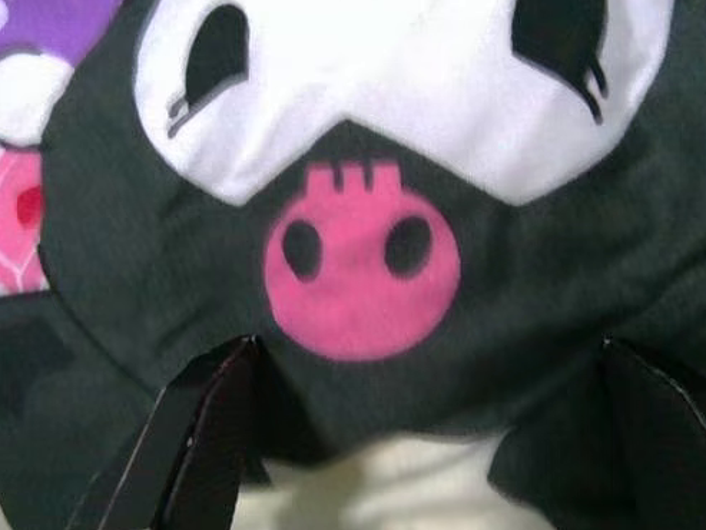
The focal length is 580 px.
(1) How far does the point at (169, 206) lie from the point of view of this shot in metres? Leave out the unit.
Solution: 0.113
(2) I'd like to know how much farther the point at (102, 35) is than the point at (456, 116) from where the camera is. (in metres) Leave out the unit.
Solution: 0.026
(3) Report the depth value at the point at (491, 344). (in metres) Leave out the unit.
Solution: 0.101
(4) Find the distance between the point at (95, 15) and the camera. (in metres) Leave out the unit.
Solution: 0.125
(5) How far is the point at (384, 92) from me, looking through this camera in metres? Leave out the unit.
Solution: 0.102
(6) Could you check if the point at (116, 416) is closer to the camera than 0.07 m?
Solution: no
